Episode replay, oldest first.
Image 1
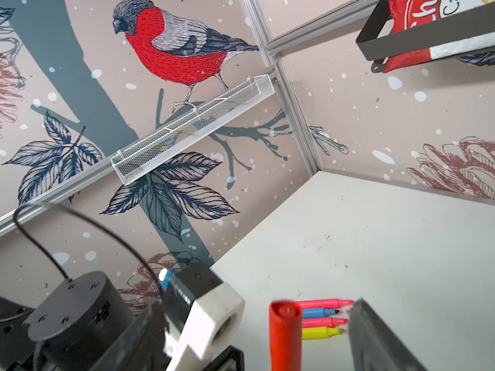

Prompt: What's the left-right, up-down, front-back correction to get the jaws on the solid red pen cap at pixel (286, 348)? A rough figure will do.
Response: 15 mm to the right, 50 mm down, 18 mm forward

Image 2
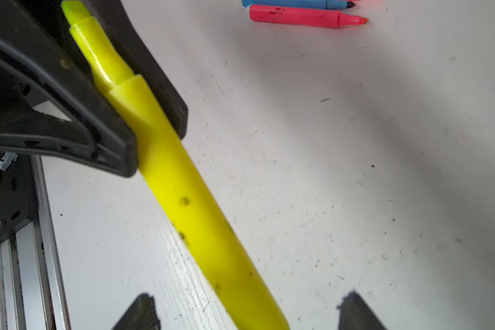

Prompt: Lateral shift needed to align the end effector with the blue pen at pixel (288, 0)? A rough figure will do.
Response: 45 mm to the right

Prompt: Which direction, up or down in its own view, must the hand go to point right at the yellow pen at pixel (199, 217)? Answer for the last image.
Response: up

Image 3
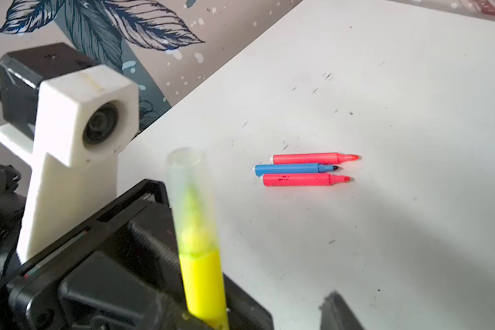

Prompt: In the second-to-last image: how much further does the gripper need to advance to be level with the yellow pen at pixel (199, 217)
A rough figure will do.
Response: around 12 mm

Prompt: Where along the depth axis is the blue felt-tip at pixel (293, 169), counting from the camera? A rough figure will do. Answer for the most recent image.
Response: around 467 mm

